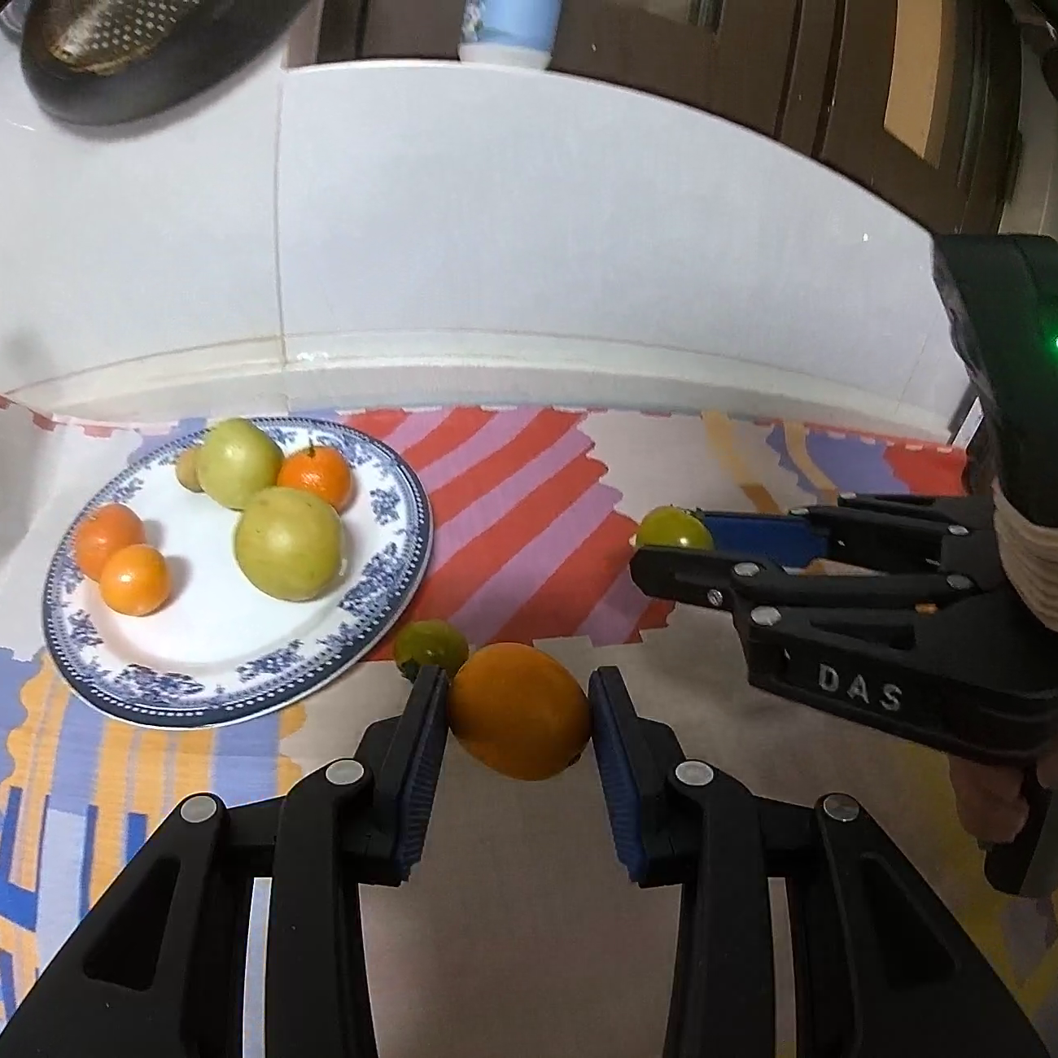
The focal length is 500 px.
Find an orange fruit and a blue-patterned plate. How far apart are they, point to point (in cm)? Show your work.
Orange fruit: pixel (519, 710), depth ≈ 10.5 cm
Blue-patterned plate: pixel (116, 660), depth ≈ 16.2 cm
Offset across the image ≈ 17.6 cm
Depth offset = 16.2 − 10.5 = 5.7 cm
Total distance = √(offset across the image² + depth offset²) = √(17.6² + 5.7²) = 18.5 cm
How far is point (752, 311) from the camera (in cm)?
32.7
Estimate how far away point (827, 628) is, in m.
0.10
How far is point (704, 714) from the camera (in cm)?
19.7
